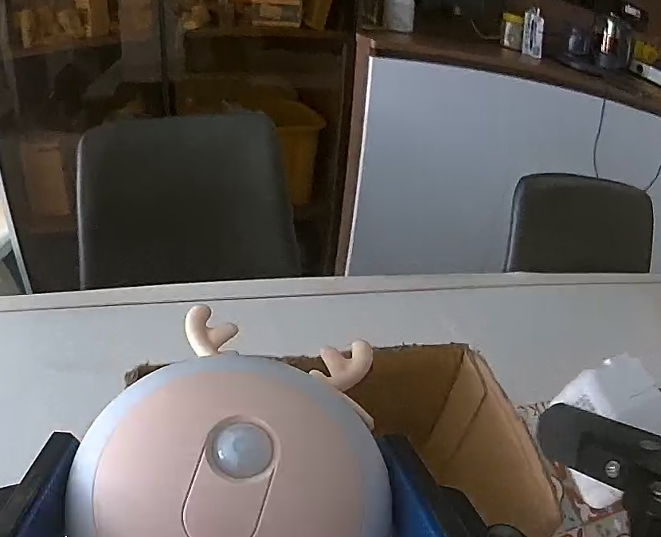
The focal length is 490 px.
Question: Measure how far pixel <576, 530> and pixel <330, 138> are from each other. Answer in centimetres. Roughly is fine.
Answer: Around 101 centimeters

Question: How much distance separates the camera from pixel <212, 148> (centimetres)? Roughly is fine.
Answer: Around 84 centimeters

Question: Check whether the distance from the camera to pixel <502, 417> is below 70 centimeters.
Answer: Yes

